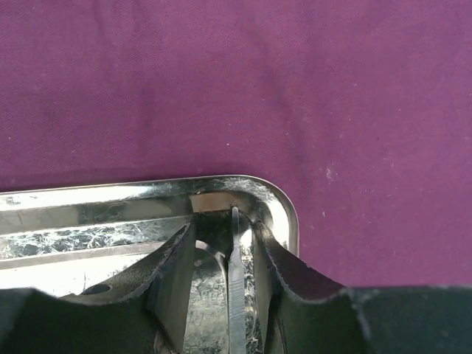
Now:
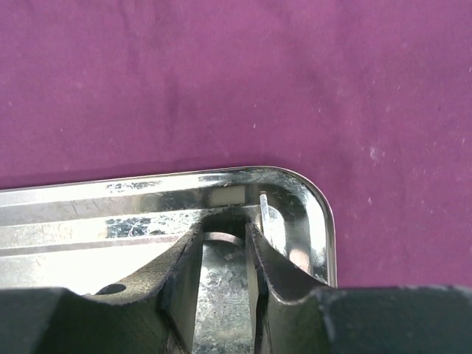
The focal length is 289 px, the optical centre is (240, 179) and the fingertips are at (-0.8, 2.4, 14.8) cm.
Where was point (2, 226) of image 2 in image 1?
out of view
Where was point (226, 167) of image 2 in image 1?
[199, 175]
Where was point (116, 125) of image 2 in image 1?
[80, 133]
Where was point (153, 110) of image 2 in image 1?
[125, 123]
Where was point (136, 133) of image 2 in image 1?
[104, 142]
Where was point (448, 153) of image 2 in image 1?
[382, 175]
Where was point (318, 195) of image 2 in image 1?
[285, 202]
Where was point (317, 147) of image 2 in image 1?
[284, 164]
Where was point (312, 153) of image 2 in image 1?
[278, 171]
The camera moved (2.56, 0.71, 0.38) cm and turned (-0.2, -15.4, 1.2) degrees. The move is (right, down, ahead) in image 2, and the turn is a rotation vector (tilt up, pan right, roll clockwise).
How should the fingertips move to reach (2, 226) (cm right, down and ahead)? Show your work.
Match in image 1: out of view, so can't triangulate
Depth by eye ≈ 15.6 cm
Right of the camera ≈ -13.1 cm
Down from the camera ≈ 2.6 cm
From the fingertips = (right, down, depth) - fingertips = (-13.1, 2.6, 15.6) - (-0.8, 2.4, 14.8) = (-12.3, 0.2, 0.8) cm
Between the fingers? no
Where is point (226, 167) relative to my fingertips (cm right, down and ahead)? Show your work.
Match in image 1: (199, 175)
Lens distortion: small
With the camera's turn undone = (199, 175) rotated by (0.2, 15.4, -1.2) degrees = (277, 174)
Shift in x = 277 - 226 = 51 px
Pixels from centre = 277 - 240 = 37 px
Depth = (focal length × move right - pixels from centre × move ahead) / shift = (289 × 2.56 - 37 × 0.38) / 51 = (739.84 - 14.06) / 51 = 725.78 / 51 = 14.2 cm
Right of the camera = (x - centre x) × depth / focal length = (226 - 240) × 14.2 / 289 = -0.7 cm
Down from the camera = (y - centre y) × depth / focal length = (167 - 179) × 14.2 / 289 = -0.6 cm
From the fingertips = (right, down, depth) - fingertips = (-0.7, -0.6, 14.2) - (-0.8, 2.4, 14.8) = (0.1, -3.0, -0.6) cm
Between the fingers? no
